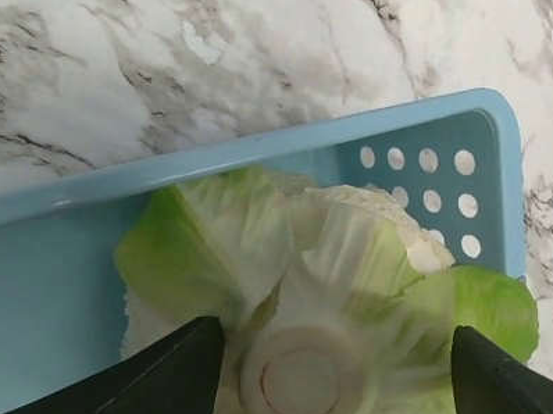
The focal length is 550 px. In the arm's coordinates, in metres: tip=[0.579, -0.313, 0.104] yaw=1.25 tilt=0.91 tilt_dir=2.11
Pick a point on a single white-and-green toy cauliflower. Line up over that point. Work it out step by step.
Single white-and-green toy cauliflower: at (324, 250)
Where the gripper would land: (332, 339)
Offset right in the picture ≈ -0.002 m
Offset up in the picture ≈ 0.025 m
Picture right, in the arm's axes = (cos(yaw), sin(yaw)) = (cos(1.25), sin(1.25)) = (0.315, 0.949)
Picture up, in the arm's axes = (-sin(yaw), cos(yaw)) = (-0.949, 0.315)
Move = offset right * picture right + offset up * picture up = -0.002 * (0.315, 0.949) + 0.025 * (-0.949, 0.315) = (-0.024, 0.006) m
Target = tip + move = (0.579, -0.313) + (-0.024, 0.006) = (0.555, -0.307) m
Length of the move = sqrt((-0.024)^2 + 0.006^2) = 0.025 m
Lined up to begin with (within 0.02 m)? 0.025 >= 0.02, so no
